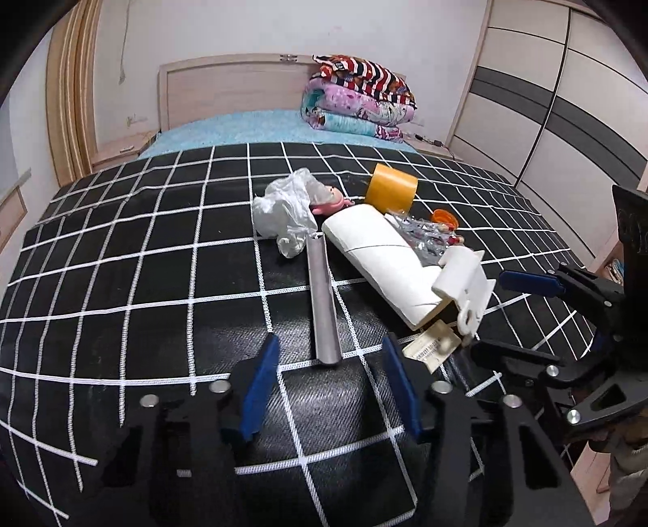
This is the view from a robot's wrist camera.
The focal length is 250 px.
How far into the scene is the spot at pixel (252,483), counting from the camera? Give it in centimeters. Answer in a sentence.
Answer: The range from the camera to the spot at pixel (252,483) is 8.3 centimeters.
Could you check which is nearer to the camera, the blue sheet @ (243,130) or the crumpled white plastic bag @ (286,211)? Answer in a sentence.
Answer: Looking at the blue sheet @ (243,130) and the crumpled white plastic bag @ (286,211), the camera sits closer to the crumpled white plastic bag.
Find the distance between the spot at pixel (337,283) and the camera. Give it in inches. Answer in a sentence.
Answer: The depth of the spot at pixel (337,283) is 6.7 inches.
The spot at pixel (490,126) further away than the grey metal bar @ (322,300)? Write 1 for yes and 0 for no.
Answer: 1
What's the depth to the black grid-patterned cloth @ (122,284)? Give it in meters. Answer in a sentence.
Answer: The depth of the black grid-patterned cloth @ (122,284) is 0.133 meters.
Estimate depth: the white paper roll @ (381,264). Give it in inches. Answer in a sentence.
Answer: The range from the camera to the white paper roll @ (381,264) is 6.1 inches.
